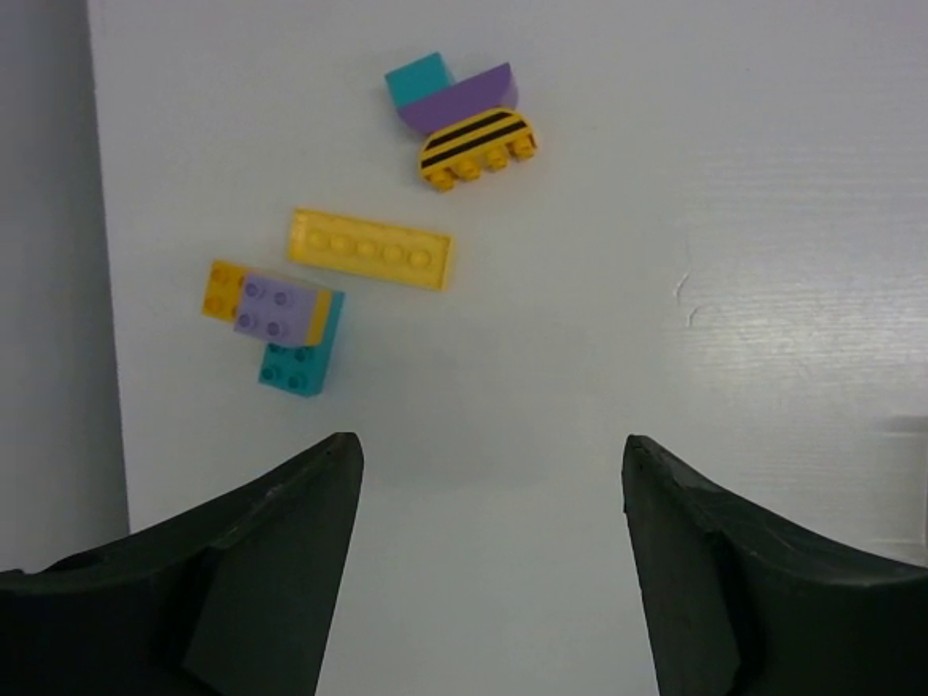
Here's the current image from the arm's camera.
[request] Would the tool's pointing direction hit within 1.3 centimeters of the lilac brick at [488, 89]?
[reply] Nope
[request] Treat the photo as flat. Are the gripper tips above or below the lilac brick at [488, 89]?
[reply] Below
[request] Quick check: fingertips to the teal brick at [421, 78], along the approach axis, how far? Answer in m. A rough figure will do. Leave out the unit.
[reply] 0.24
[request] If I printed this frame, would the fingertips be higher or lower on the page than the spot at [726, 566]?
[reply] Higher
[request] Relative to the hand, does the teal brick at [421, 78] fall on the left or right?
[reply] left
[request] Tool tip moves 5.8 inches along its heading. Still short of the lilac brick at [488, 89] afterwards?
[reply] Yep
